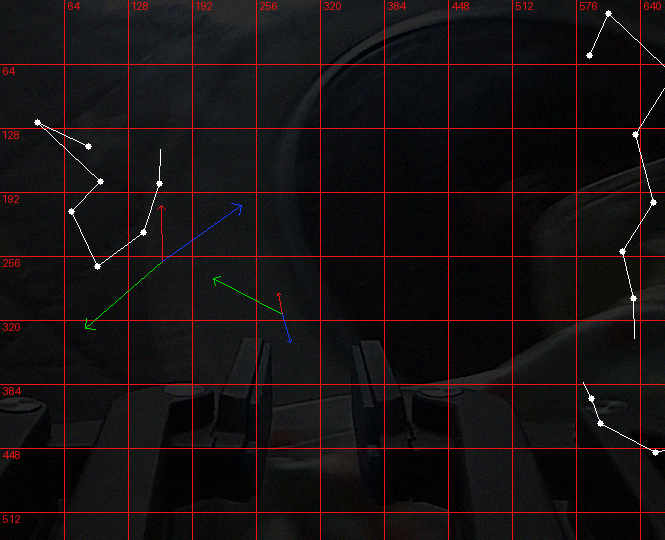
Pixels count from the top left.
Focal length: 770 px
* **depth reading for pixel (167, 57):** 29.6 cm
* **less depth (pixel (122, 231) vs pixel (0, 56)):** Pixel (122, 231)
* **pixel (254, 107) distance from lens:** 27.9 cm
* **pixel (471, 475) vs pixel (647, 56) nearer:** Pixel (471, 475)
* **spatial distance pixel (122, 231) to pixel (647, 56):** 24.5 cm
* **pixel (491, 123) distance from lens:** 28.3 cm
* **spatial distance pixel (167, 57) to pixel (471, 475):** 25.3 cm
